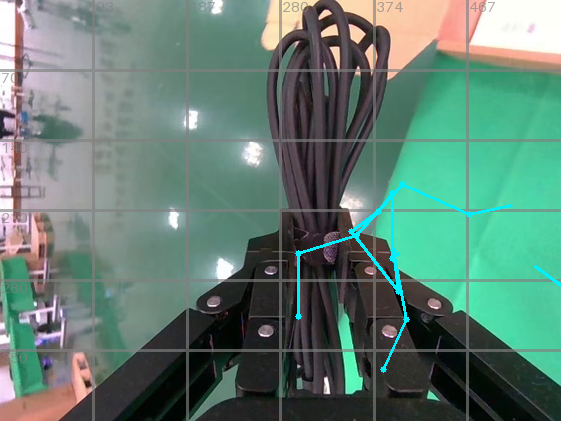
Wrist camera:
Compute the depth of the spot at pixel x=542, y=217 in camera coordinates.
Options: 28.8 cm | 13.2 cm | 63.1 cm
28.8 cm
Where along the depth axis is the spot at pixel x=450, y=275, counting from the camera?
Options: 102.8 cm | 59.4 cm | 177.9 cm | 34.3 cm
34.3 cm
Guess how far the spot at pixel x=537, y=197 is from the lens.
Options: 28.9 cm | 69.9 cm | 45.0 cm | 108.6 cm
28.9 cm
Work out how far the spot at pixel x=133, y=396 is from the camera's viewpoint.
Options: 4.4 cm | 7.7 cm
7.7 cm
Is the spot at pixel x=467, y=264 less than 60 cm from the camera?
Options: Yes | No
Yes
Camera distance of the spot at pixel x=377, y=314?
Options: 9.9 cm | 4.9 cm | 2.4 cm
9.9 cm
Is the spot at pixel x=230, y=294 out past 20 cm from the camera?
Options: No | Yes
No
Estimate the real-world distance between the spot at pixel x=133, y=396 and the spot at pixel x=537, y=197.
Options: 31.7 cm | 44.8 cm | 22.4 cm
31.7 cm
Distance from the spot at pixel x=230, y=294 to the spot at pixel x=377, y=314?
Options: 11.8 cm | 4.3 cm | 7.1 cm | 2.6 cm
4.3 cm
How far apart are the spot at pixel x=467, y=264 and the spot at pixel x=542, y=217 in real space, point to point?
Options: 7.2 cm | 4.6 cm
7.2 cm
